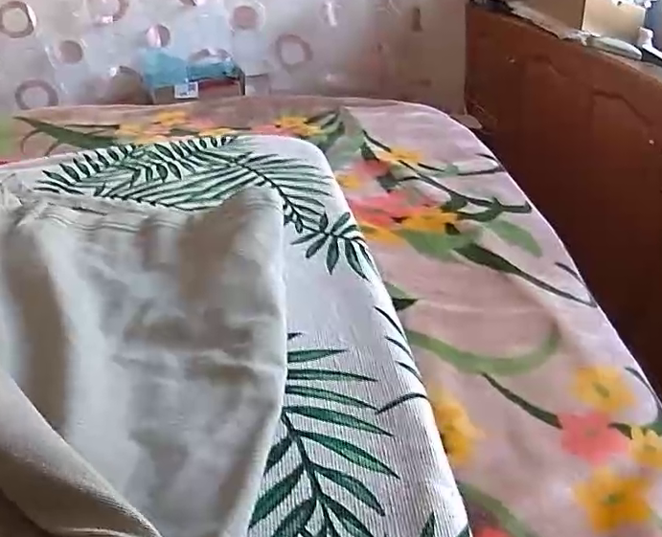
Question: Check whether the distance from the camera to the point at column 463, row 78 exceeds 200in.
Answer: No.

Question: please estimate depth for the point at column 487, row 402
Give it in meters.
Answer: Around 0.601m.

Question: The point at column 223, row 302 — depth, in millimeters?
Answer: Around 243mm.

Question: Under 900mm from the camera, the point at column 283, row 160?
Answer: Yes.

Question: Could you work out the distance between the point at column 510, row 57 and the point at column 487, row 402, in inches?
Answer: Around 61.3in.

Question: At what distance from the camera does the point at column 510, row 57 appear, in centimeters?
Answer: Around 182.9cm.

